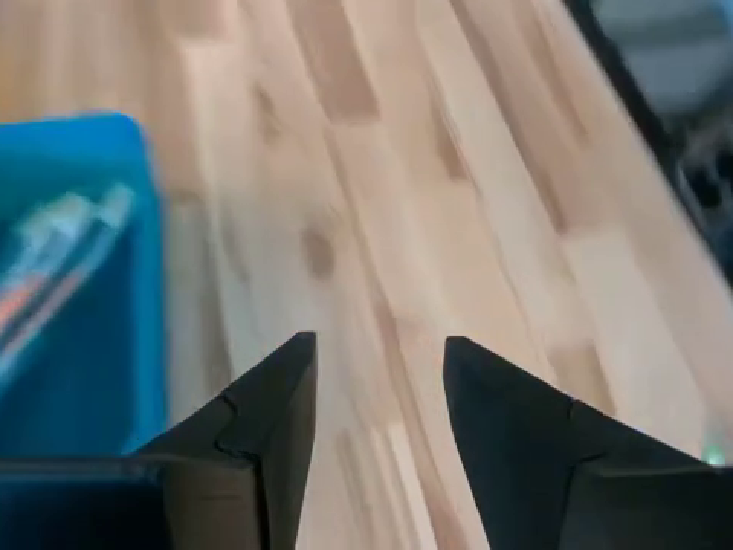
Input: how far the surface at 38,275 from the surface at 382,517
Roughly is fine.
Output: About 9 in
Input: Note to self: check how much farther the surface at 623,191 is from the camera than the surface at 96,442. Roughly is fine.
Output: About 4 in
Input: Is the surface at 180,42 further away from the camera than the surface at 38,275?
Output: Yes
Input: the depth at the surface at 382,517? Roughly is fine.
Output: About 10 in
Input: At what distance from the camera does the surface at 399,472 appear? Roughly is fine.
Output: About 10 in
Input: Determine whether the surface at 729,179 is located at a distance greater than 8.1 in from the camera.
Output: Yes
